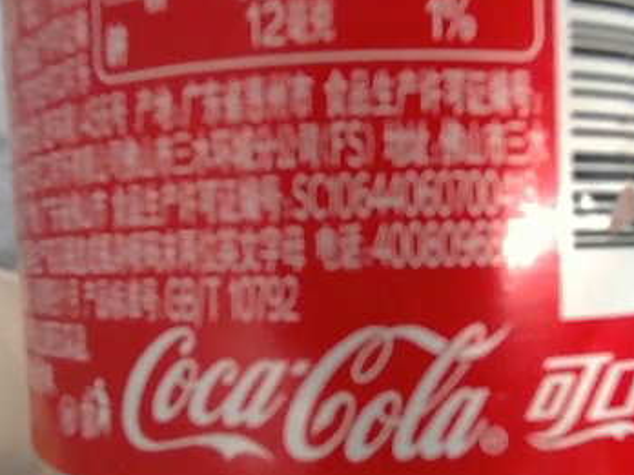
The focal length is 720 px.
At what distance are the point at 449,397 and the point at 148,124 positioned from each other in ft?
0.112

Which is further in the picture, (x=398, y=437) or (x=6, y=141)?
(x=6, y=141)

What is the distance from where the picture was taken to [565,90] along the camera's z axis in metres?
0.061

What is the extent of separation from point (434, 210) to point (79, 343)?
0.034m

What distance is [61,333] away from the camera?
68mm

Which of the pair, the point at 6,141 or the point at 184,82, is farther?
the point at 6,141

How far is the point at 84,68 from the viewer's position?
66 mm

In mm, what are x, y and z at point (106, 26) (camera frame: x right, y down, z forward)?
(-18, -18, 65)

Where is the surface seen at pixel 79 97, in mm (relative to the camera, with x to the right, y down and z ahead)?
(-21, -13, 67)

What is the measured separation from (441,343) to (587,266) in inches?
0.60

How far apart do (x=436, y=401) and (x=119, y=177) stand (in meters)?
0.033

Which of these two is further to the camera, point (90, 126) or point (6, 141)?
point (6, 141)

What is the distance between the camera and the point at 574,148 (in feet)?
0.201

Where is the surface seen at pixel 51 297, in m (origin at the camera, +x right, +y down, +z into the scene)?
(-0.025, 0.006, 0.070)

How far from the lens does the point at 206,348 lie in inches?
2.35

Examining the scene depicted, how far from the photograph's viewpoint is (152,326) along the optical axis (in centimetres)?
6.2

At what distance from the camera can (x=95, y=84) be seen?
0.065 metres

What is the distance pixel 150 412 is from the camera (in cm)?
6.2

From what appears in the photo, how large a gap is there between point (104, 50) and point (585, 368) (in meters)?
0.051

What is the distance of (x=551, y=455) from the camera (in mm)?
59
